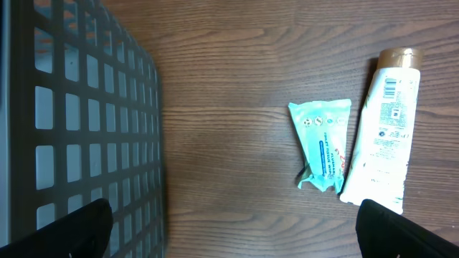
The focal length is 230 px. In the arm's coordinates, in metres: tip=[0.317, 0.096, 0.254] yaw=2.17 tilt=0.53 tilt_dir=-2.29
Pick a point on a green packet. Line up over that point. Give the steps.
Green packet: at (319, 117)
Spot straight below the gripper: (255, 162)
Offset right in the image ≈ 0.088 m
Offset up in the image ≈ 0.066 m
Image right, in the arm's axes = (cos(yaw), sin(yaw)) = (cos(2.17), sin(2.17)) = (-0.564, 0.826)
Image up, in the arm's axes = (-sin(yaw), cos(yaw)) = (-0.826, -0.564)
Move = offset right · image right + offset up · image up = 0.088 · (-0.564, 0.826) + 0.066 · (-0.826, -0.564) = (-0.104, 0.035) m
Target = tip + move = (0.317, 0.096) + (-0.104, 0.035) = (0.213, 0.131) m
Distance to move = √((-0.104)² + 0.035²) = 0.110 m
Lined up before the move (within 0.02 m)? 0.110 ≥ 0.02, so no
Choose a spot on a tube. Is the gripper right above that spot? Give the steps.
Tube: at (375, 183)
Spot straight below the gripper: (255, 162)
Offset right in the image ≈ 0.160 m
Offset up in the image ≈ -0.022 m
Image right, in the arm's axes = (cos(yaw), sin(yaw)) = (cos(2.17), sin(2.17)) = (-0.564, 0.826)
Image up, in the arm's axes = (-sin(yaw), cos(yaw)) = (-0.826, -0.564)
Move = offset right · image right + offset up · image up = 0.160 · (-0.564, 0.826) + (-0.022) · (-0.826, -0.564) = (-0.072, 0.145) m
Target = tip + move = (0.317, 0.096) + (-0.072, 0.145) = (0.245, 0.241) m
Distance to move = √((-0.072)² + 0.145²) = 0.162 m
Lined up (within 0.02 m)? 0.162 ≥ 0.02, so no
